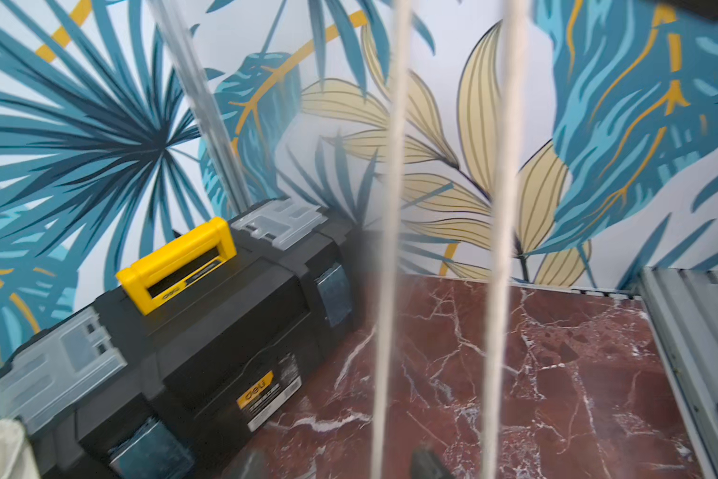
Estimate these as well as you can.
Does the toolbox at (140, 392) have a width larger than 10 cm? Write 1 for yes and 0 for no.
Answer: 1
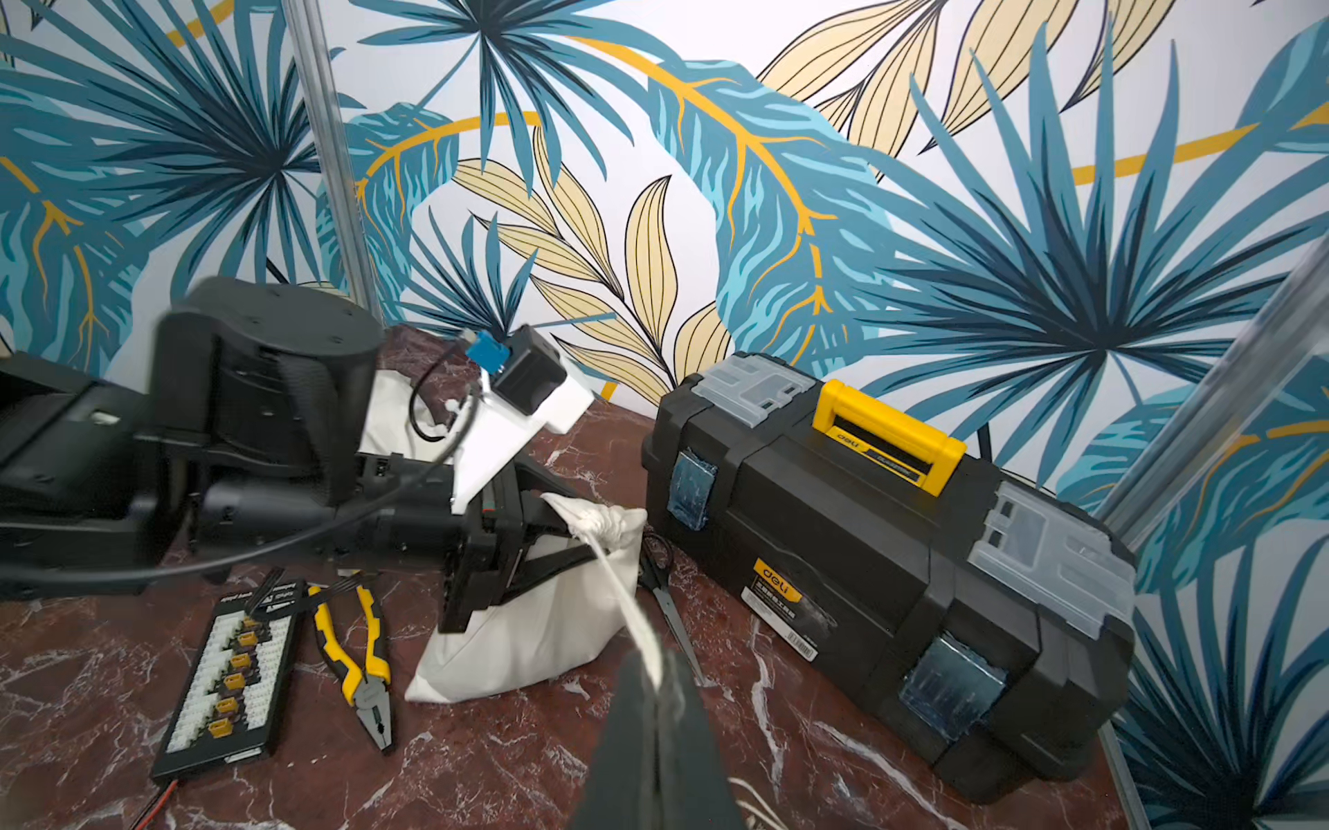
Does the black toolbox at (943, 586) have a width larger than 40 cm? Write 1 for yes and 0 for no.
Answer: 0
